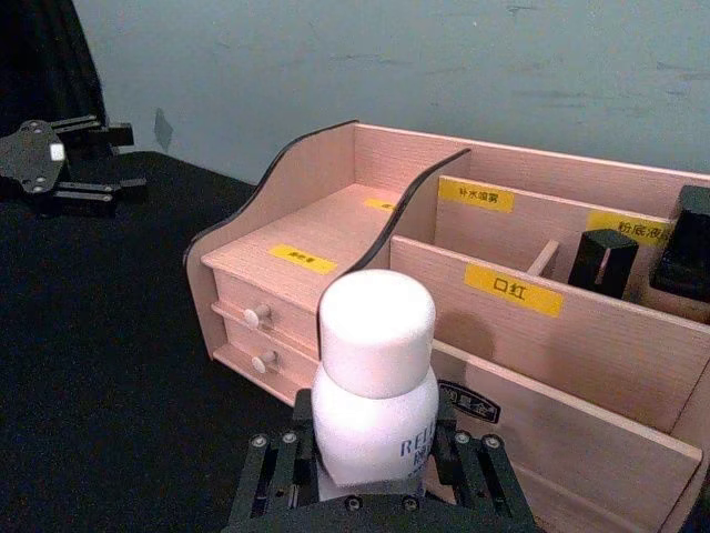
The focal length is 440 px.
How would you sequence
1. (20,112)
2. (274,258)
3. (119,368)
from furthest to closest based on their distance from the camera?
(20,112), (119,368), (274,258)

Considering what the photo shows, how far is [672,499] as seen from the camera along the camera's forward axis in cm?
15.6

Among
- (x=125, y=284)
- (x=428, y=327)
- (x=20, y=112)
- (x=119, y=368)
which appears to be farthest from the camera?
(x=20, y=112)

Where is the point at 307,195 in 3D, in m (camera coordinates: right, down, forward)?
(-0.036, -0.057, 0.355)

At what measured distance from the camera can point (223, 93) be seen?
61.4cm

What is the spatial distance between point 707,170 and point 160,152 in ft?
2.622

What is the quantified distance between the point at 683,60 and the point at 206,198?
53.0 cm

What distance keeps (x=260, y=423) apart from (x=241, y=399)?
0.026 m

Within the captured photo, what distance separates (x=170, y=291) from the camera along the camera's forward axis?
0.403 m

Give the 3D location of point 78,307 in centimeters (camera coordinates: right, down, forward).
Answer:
(-24.3, 3.6, 38.4)

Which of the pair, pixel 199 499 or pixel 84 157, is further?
pixel 84 157

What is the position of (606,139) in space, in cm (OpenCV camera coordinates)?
(19.5, -9.8, 33.3)

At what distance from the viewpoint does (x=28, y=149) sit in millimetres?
317

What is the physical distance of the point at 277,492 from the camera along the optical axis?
0.116 metres

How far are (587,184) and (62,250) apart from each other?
1.682ft

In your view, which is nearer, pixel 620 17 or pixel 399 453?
pixel 399 453

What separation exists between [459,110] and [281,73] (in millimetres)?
241

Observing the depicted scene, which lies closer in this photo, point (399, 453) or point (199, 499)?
point (399, 453)

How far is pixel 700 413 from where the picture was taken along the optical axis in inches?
6.56

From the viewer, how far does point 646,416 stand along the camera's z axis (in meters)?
0.209

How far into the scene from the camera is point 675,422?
0.201 meters

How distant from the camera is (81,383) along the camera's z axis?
304 mm

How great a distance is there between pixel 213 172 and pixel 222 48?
0.635 feet
